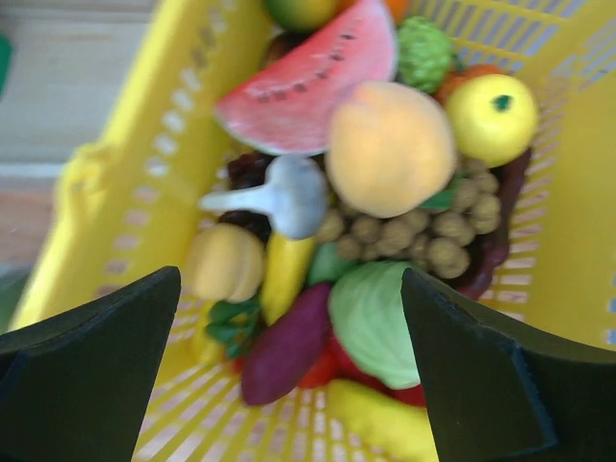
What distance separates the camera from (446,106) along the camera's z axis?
33.4cm

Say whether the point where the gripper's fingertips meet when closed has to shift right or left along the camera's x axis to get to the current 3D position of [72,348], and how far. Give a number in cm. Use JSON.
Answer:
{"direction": "left", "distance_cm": 4.5}

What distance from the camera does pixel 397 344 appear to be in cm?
24.9

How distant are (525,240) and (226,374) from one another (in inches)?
11.21

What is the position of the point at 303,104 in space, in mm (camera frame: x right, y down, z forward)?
(-1, -93, 280)

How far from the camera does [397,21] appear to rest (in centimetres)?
34.3

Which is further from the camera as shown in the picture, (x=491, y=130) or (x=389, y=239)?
(x=491, y=130)

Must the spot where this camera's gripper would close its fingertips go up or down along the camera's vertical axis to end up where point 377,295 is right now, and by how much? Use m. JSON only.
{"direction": "down", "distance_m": 0.026}

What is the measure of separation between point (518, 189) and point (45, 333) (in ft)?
1.19

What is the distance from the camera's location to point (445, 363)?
0.346 ft

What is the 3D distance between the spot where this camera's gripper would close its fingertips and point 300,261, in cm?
15.5

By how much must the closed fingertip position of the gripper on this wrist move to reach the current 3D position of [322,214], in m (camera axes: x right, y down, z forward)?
(0.019, -0.030, 0.113)

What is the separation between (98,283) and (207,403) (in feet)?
0.41

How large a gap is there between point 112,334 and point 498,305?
1.069 feet

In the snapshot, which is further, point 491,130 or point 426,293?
point 491,130

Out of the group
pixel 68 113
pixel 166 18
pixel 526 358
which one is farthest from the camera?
pixel 68 113

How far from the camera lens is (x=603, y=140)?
0.27 m

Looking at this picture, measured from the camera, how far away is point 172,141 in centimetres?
24.0

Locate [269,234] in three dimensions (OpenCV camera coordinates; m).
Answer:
(-0.031, 0.005, 0.320)

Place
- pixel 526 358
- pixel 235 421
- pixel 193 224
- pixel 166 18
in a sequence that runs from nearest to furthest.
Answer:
pixel 526 358
pixel 166 18
pixel 235 421
pixel 193 224

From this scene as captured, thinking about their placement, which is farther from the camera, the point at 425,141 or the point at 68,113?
the point at 68,113

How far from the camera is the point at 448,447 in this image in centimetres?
10.4

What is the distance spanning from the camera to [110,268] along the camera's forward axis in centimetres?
21.4

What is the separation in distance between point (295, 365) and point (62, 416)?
22.4cm

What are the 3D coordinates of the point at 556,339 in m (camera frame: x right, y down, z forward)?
(0.056, 0.025, 0.082)

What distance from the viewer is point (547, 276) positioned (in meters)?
0.28

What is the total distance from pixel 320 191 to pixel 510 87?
187 millimetres
